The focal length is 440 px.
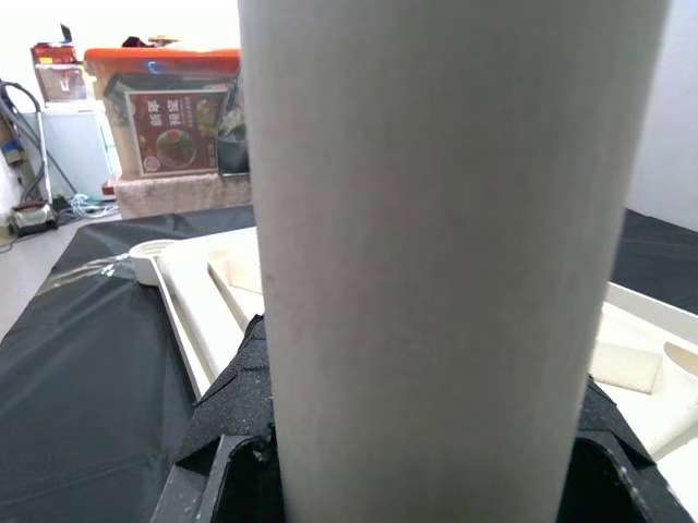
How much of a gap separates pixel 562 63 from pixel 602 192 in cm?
1.5

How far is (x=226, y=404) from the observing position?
6.7 cm

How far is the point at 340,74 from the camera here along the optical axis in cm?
4.5

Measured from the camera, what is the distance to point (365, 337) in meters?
0.05

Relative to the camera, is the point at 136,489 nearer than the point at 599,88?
No

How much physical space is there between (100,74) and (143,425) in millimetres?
901

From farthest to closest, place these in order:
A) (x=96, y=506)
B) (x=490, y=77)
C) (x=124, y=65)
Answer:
1. (x=124, y=65)
2. (x=96, y=506)
3. (x=490, y=77)

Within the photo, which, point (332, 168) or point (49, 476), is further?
point (49, 476)

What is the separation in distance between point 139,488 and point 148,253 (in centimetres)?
29.2

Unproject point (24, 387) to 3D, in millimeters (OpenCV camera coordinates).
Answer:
(-244, 100, 325)

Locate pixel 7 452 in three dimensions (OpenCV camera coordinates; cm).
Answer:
(-21.1, 12.2, 26.8)

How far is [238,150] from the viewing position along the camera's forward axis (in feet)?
3.25

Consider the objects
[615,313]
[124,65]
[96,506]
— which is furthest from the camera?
[124,65]

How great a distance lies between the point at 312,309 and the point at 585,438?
47 millimetres

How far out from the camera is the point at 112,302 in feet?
1.46

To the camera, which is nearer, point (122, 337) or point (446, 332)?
point (446, 332)

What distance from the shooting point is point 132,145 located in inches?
38.87

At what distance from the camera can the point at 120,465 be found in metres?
0.25

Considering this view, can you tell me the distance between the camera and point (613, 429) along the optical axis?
0.07 m

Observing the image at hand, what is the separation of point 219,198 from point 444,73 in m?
1.01

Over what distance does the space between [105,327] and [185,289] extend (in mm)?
94

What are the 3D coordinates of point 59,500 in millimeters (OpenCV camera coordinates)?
(-157, 133, 234)

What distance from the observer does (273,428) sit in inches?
2.45
